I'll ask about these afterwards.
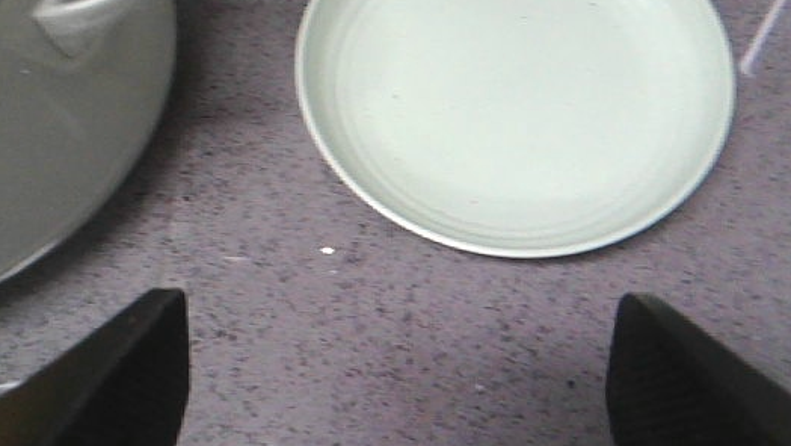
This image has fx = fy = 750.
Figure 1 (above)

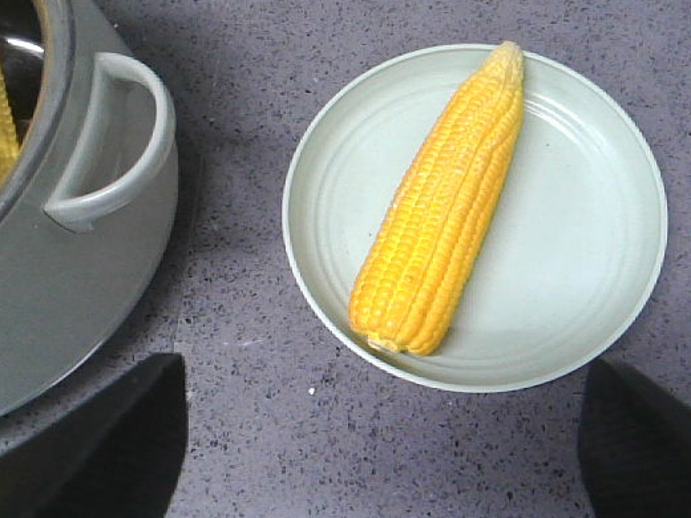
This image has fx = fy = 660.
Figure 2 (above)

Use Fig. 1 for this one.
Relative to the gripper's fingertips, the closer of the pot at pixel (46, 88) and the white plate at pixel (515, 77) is the pot.
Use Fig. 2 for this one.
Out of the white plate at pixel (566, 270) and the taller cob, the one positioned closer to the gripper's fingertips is the taller cob.
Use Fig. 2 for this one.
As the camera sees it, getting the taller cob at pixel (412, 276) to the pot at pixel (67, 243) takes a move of 0.138 m to the left, 0.015 m up and 0.037 m back.
